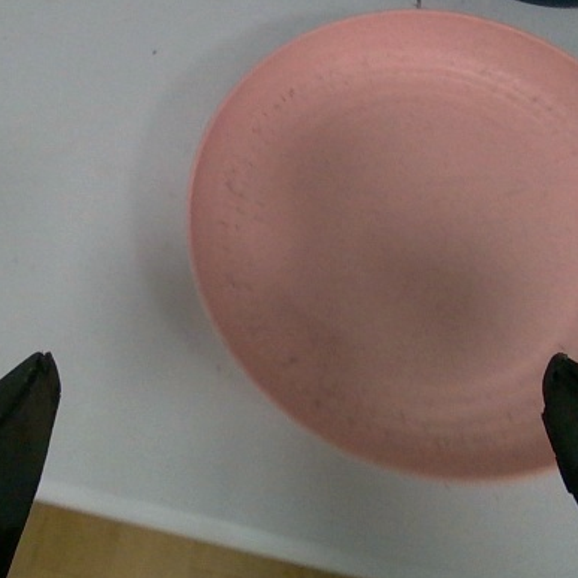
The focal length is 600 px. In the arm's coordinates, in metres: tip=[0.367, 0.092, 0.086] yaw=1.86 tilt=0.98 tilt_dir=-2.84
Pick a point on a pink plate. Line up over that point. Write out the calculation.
Pink plate: pixel (444, 239)
Where the gripper would land: (254, 455)
Gap right in the picture ≈ 0.093 m
Gap up in the picture ≈ 0.098 m
Picture right, in the arm's axes = (cos(yaw), sin(yaw)) = (cos(1.86), sin(1.86)) = (-0.285, 0.958)
Picture up, in the arm's axes = (-sin(yaw), cos(yaw)) = (-0.958, -0.285)
Move = gap right × picture right + gap up × picture up = 0.093 × (-0.285, 0.958) + 0.098 × (-0.958, -0.285) = (-0.120, 0.061) m
Goal = tip + move = (0.367, 0.092) + (-0.120, 0.061) = (0.247, 0.153) m
Distance to move = √((-0.120)² + 0.061²) = 0.135 m
Lined up before the move (within 0.02 m)? 0.135 ≥ 0.02, so no
